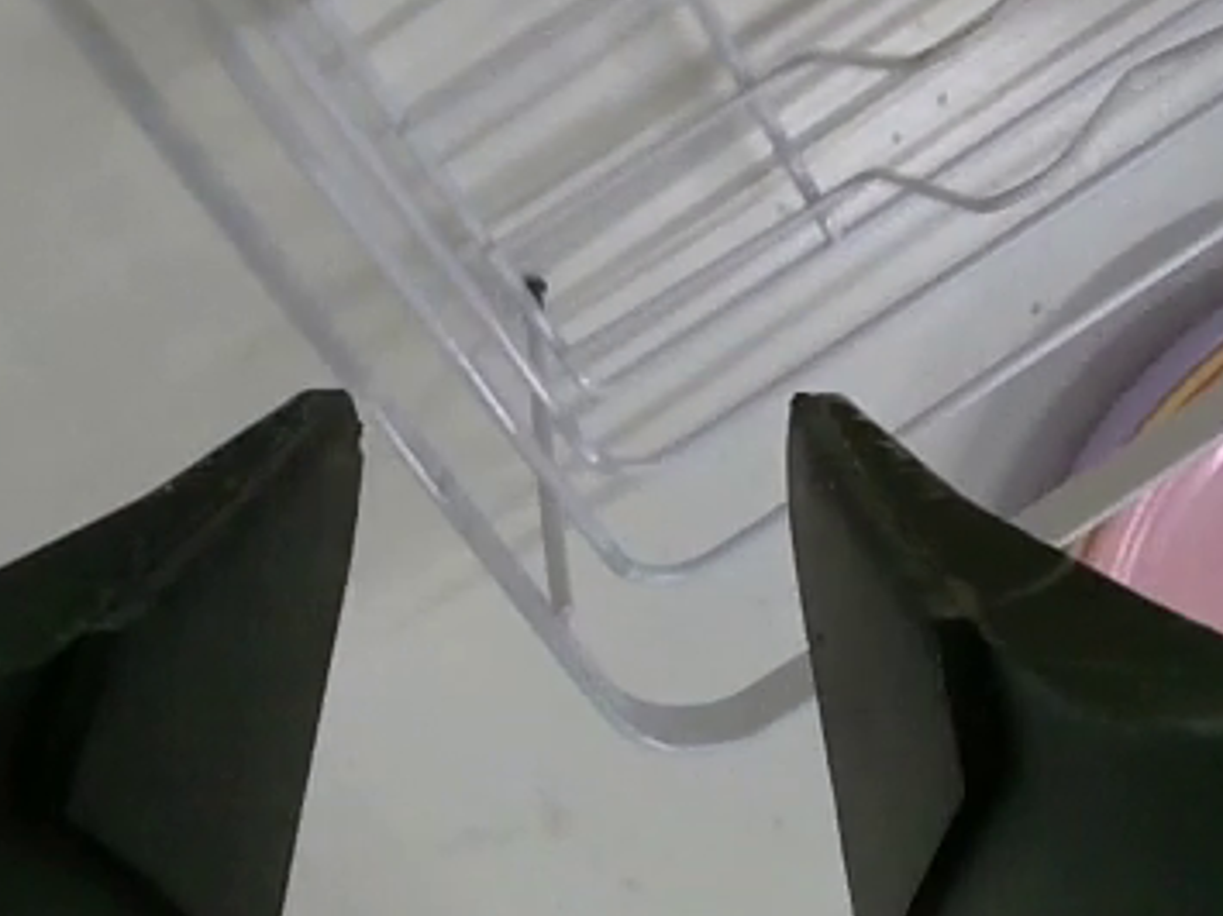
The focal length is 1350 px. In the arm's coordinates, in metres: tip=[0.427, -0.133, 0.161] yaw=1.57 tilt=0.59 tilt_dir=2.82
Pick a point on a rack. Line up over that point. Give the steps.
Rack: pixel (818, 98)
Where the gripper would land: (444, 129)
Error right in the picture ≈ 0.082 m
Error up in the picture ≈ 0.003 m
Picture right, in the arm's axes = (cos(yaw), sin(yaw)) = (cos(1.57), sin(1.57)) = (0.001, 1.000)
Picture up, in the arm's axes = (-sin(yaw), cos(yaw)) = (-1.000, 0.001)
Move = error right × picture right + error up × picture up = 0.082 × (0.001, 1.000) + 0.003 × (-1.000, 0.001) = (-0.003, 0.082) m
Goal = tip + move = (0.427, -0.133) + (-0.003, 0.082) = (0.424, -0.051) m
Length of the move = √((-0.003)² + 0.082²) = 0.082 m
Lined up before the move (within 0.02 m)? 0.082 ≥ 0.02, so no
